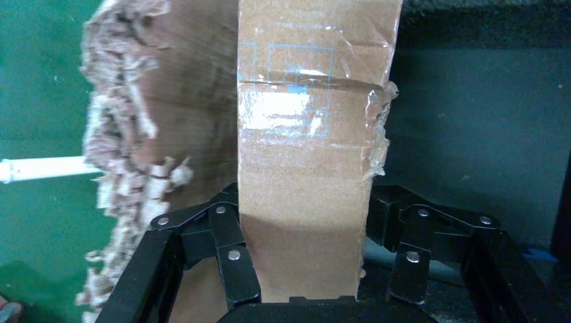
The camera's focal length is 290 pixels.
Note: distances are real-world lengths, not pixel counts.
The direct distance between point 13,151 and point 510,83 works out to 64.0 cm.
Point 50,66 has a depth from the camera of 38.9 cm.
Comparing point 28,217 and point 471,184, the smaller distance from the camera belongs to point 471,184.
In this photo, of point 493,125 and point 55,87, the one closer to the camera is point 493,125.
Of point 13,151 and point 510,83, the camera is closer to point 510,83.
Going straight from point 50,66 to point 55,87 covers 2.7 cm.
